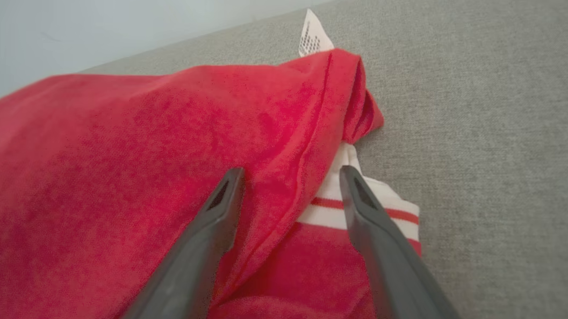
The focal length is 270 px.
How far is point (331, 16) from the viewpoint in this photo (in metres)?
0.245

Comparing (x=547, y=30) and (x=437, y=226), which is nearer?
(x=437, y=226)

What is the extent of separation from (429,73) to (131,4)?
0.518 m

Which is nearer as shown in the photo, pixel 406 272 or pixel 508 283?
pixel 406 272

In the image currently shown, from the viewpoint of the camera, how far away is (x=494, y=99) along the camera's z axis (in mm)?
125

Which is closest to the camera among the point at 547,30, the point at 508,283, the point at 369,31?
the point at 508,283

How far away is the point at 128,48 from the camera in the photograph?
1.800 feet

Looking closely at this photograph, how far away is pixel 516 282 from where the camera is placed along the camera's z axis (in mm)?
86

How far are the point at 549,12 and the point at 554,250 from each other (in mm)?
147

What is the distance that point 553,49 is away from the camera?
0.416ft

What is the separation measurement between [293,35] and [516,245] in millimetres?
236

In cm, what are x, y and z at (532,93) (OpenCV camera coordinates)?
(12.2, -3.3, 11.8)

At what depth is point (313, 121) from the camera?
114 millimetres

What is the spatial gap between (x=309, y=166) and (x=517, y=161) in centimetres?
9.1

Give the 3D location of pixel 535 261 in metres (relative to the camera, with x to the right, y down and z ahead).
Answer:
(0.093, 0.038, 0.087)

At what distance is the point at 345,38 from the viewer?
0.685 ft

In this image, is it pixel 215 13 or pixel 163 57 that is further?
pixel 215 13

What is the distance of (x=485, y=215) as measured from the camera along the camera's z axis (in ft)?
0.331

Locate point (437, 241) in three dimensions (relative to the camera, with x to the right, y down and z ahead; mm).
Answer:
(64, 34, 104)

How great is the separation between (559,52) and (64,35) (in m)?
0.750

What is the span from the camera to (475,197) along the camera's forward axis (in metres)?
0.106

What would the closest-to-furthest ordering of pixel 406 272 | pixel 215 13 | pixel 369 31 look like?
pixel 406 272, pixel 369 31, pixel 215 13
